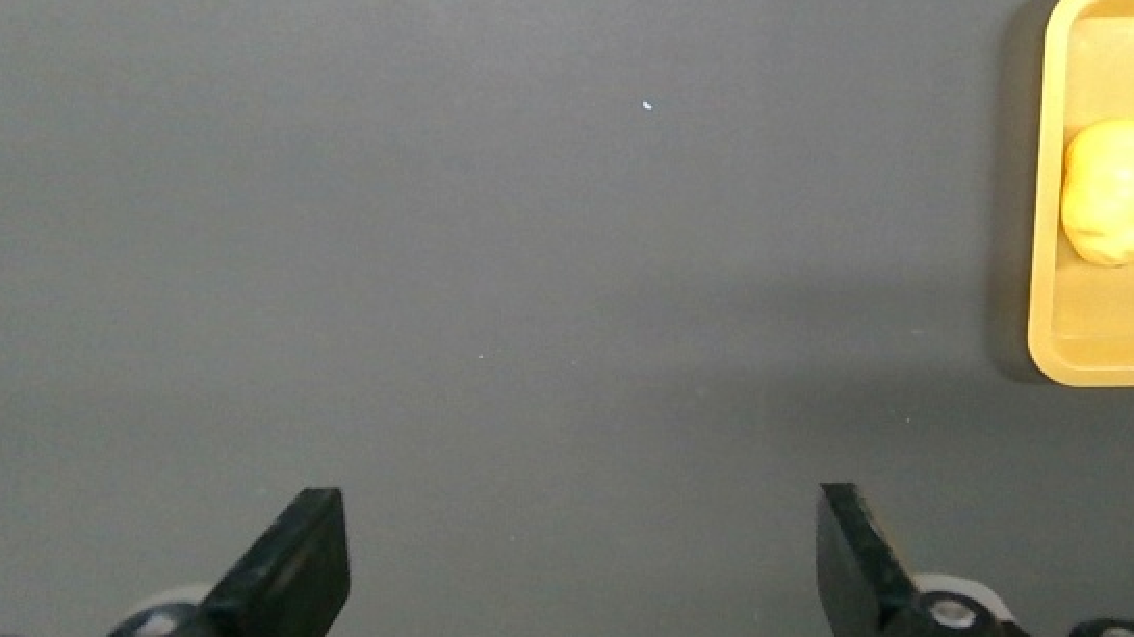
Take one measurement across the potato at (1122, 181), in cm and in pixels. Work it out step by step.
True size ≈ 8.9 cm
Endpoints: (1115, 264), (1128, 119)
Apparent size = √((1128 - 1115)² + (264 - 119)²) = 146 px
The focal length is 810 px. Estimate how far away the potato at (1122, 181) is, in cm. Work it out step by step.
Distance from the camera = focal length × true size / apparent size = 810 × 8.9 / 146 = 49.4 cm
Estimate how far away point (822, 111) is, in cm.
53.5
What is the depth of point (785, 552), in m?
0.595
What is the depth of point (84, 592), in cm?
63.8
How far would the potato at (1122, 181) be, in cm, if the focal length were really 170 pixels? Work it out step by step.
Distance from the camera = focal length × true size / apparent size = 170 × 8.9 / 146 = 10.4 cm
